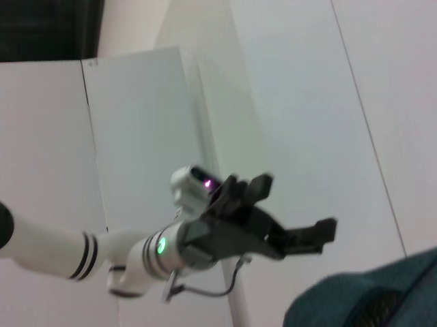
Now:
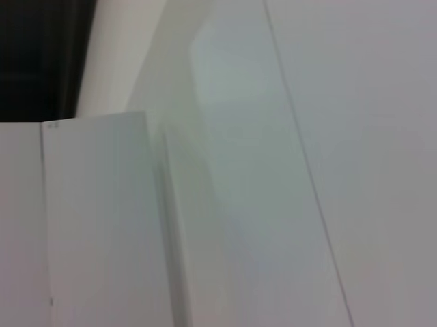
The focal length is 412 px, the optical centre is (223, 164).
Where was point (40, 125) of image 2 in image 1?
[81, 64]
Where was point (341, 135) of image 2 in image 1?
[386, 46]
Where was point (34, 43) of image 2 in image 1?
out of view
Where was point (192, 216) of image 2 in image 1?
[232, 142]
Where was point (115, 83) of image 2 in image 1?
[143, 22]
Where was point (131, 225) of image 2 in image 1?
[173, 154]
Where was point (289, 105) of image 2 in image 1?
[334, 24]
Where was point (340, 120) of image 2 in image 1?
[386, 31]
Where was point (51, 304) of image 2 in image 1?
[107, 225]
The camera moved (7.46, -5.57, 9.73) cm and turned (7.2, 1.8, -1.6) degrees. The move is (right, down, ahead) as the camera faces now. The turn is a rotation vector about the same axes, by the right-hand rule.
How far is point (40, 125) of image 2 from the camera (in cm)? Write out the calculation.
Match in image 1: (81, 64)
Lens distortion: small
Without the rotation = (81, 64) rotated by (-7.2, -1.8, 1.6) degrees = (72, 113)
Shift in x = 72 - 40 = 32 px
Pixels from centre = 72 - 223 = -151 px
Depth = (focal length * move right - pixels from centre * move ahead) / shift = (412 * 7.46 - (-151) * 9.73) / 32 = (3073.52 - (-1469.23)) / 32 = 4542.75 / 32 = 142.0 cm
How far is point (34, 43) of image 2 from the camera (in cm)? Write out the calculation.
Match in image 1: out of view, so can't triangulate
Depth ≈ 297.7 cm
